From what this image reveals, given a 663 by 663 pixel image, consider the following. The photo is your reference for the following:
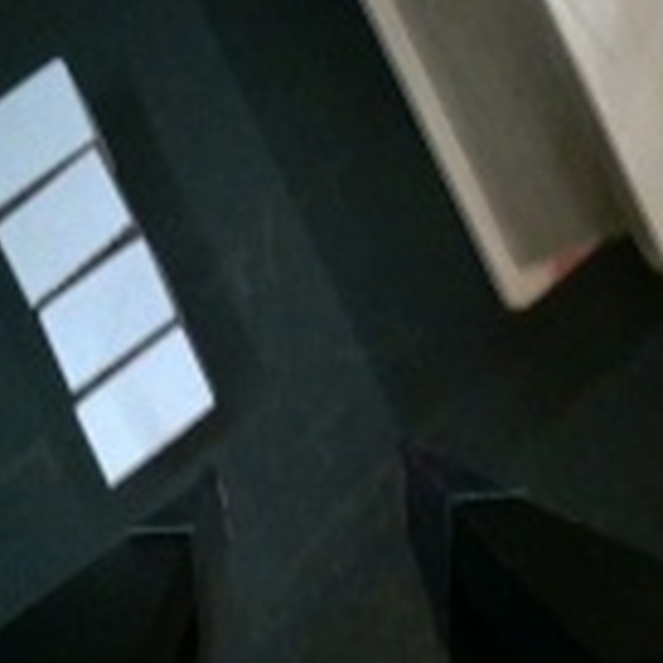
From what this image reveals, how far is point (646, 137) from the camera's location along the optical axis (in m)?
0.15

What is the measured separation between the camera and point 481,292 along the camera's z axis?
0.25m

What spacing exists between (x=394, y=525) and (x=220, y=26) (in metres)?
0.13

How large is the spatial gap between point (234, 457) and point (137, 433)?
0.157 feet

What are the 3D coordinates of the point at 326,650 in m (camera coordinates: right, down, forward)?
(-0.002, 0.078, 0.243)

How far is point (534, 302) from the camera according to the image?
25.2 cm

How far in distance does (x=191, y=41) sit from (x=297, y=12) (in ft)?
0.11

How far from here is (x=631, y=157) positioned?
0.503 ft

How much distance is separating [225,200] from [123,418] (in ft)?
0.22

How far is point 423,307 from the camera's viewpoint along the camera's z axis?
248 mm

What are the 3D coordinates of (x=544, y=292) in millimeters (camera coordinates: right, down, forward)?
(70, -9, 252)

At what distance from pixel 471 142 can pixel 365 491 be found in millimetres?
88

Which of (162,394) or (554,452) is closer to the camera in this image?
(162,394)

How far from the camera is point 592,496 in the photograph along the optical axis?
0.827 feet

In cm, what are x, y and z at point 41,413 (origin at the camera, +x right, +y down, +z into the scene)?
(-9.1, 1.9, 23.4)

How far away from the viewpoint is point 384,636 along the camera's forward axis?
0.24 m

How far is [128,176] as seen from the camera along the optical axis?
239mm

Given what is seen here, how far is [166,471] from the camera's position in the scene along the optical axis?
0.24 metres

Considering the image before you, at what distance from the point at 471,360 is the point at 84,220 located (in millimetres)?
125

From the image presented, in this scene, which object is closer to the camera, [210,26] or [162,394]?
[162,394]

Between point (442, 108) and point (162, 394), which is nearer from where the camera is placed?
point (162, 394)
